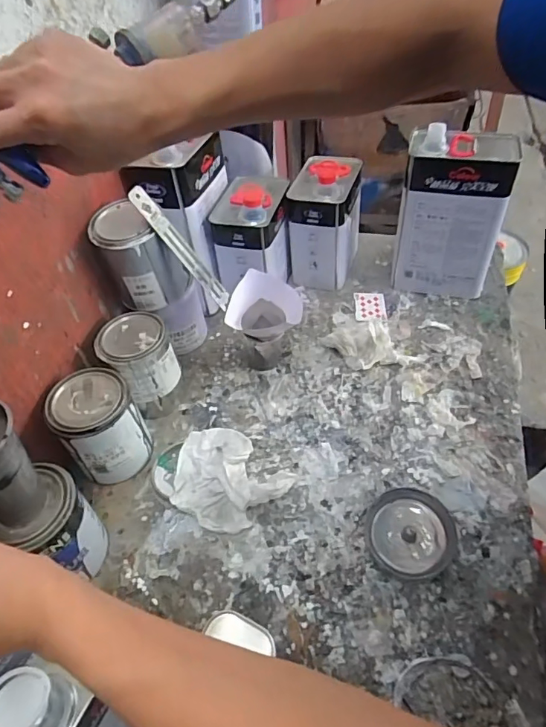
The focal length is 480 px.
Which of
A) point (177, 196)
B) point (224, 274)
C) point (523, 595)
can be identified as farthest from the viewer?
point (224, 274)

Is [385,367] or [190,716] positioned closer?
[190,716]

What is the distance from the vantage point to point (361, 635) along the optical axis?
0.528m

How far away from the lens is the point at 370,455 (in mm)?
674

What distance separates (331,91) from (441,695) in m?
0.568

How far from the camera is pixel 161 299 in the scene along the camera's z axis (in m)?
0.738

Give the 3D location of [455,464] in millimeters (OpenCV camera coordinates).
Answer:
(251, 138, 659)

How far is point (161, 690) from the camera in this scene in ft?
0.774

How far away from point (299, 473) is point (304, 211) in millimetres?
451

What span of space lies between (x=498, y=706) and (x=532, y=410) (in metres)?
1.495

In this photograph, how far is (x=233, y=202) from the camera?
0.828 metres

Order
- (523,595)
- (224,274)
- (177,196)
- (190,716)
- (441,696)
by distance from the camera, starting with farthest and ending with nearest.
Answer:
(224,274), (177,196), (523,595), (441,696), (190,716)

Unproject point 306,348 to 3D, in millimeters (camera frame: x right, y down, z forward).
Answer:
(59, -27, 839)

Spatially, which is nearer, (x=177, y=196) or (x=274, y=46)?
(x=274, y=46)

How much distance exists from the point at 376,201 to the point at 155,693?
1.298 meters

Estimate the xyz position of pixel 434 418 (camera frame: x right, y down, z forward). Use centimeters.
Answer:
(24.0, 8.1, 71.2)

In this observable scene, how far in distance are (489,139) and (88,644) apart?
86.0 centimetres

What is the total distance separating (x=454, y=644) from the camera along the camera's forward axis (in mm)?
517

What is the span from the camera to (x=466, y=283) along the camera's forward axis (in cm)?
88.9

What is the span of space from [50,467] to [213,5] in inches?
19.19

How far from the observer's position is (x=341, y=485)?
25.49 inches

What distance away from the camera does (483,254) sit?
0.844 m

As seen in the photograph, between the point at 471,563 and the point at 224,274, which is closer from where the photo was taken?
the point at 471,563
